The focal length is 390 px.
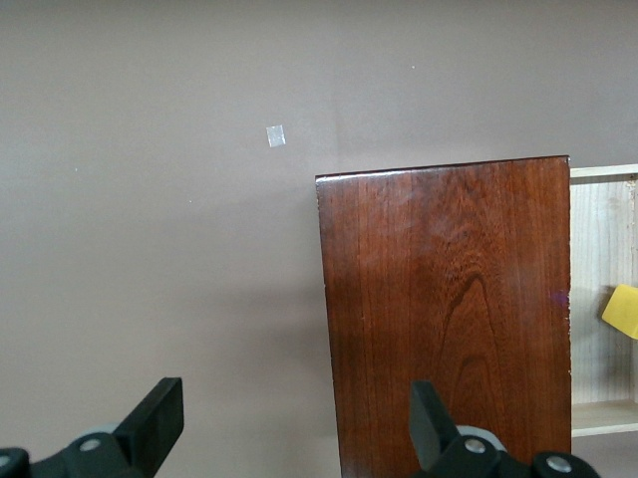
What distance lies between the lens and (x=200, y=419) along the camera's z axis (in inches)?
25.05

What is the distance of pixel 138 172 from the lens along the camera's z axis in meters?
0.59

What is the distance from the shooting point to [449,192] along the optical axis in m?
0.39

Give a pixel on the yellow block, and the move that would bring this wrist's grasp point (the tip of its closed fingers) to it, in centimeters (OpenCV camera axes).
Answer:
(623, 311), offset (37.2, 1.9, 29.6)

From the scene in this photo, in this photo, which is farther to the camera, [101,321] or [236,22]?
[101,321]

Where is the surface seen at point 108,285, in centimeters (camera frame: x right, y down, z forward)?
(-33.9, 6.7, 60.8)

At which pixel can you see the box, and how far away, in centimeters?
(449, 319), 40.1 centimeters

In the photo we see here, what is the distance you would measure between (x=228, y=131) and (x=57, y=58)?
27.2 cm

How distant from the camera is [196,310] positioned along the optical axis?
2.011 feet

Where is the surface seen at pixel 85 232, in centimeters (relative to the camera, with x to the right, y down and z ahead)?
(-36.9, -1.7, 59.7)

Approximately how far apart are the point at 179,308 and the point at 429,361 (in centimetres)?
39.7

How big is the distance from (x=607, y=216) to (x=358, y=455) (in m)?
0.42

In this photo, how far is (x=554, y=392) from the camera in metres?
0.41

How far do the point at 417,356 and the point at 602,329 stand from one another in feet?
0.93

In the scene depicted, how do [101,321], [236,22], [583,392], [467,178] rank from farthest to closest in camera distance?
[101,321] → [236,22] → [583,392] → [467,178]

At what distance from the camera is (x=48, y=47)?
56.3cm

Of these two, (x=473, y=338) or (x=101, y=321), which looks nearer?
(x=473, y=338)

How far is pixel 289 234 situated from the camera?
1.964ft

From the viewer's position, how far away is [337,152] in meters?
0.58
